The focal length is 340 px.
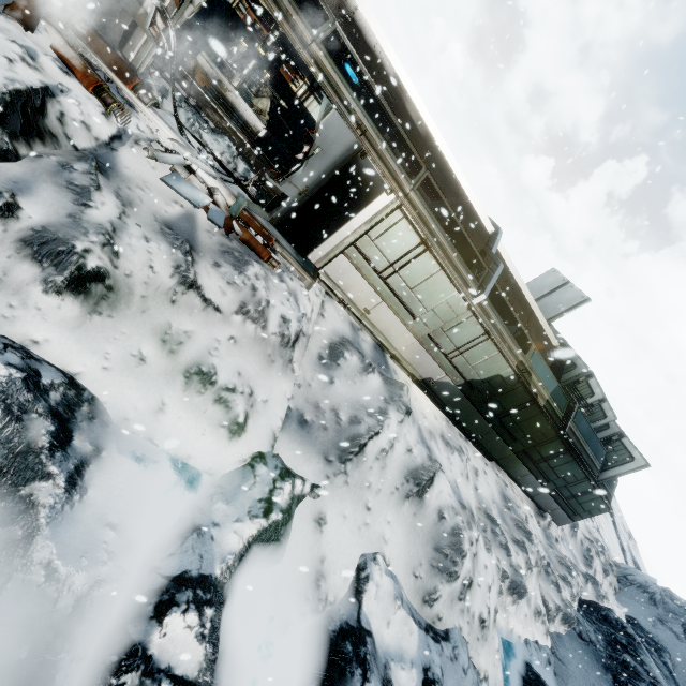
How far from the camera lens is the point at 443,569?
7.57m

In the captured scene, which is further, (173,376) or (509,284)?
(509,284)

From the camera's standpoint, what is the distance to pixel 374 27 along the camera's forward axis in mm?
8617

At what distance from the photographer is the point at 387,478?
7523mm

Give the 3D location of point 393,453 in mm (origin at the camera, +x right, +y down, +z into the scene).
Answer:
(1174, 2558, 7910)

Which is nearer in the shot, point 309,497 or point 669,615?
point 309,497

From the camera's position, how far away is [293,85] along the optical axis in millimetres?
13633

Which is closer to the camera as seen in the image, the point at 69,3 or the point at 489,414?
the point at 69,3

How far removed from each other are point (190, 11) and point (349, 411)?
27.3 feet

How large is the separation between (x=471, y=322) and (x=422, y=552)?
615cm

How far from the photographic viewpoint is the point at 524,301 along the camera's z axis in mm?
12797

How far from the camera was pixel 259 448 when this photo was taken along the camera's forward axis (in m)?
5.69

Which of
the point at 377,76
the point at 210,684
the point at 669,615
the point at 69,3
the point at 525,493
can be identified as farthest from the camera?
the point at 669,615

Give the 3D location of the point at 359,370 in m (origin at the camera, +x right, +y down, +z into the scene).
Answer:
(0.40, 0.66, 8.31)

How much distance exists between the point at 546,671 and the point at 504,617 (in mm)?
2678

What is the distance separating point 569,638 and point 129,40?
2155cm

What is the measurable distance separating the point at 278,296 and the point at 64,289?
11.0 ft

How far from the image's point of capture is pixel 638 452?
49.9ft

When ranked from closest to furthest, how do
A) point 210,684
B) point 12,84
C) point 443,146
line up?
1. point 210,684
2. point 12,84
3. point 443,146

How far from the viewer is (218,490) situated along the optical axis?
15.9 ft

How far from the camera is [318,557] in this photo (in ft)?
18.3

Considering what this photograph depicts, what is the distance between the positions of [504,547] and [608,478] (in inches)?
335

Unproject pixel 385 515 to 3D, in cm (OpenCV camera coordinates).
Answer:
(88, 358, 714)
